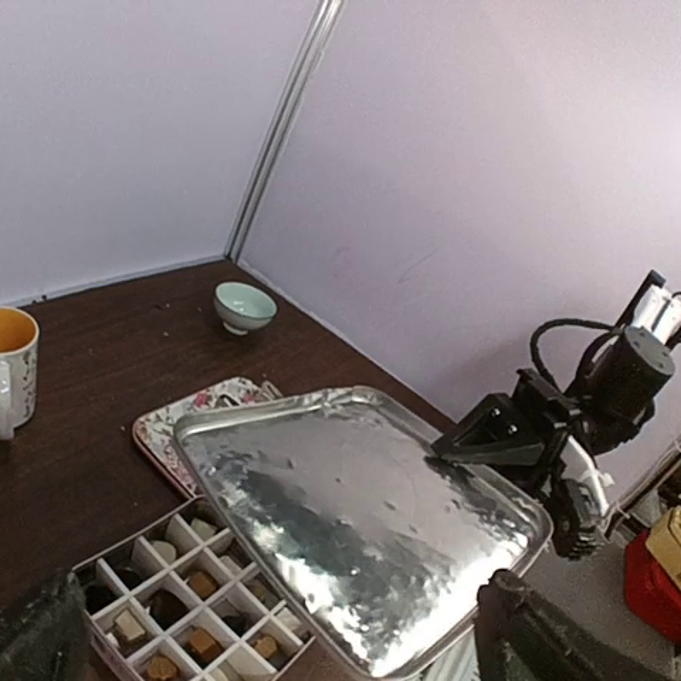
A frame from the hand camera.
From this camera angle, which side of the chocolate seen at (161, 593) should you search to find the lid seen at (358, 510): left or right? Answer in JSON.
Answer: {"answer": "right"}
With a depth crop keeping only points farther than some threshold, which of the chocolate seen at (161, 593) or the lid seen at (358, 510) could be kept while the other is removed? Answer in JSON.
Answer: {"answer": "the chocolate"}
If my eyes are on the chocolate seen at (161, 593) and I'm where the camera is, should I glance right or left to spot the lid seen at (358, 510)? Answer in JSON.
Answer: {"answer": "right"}
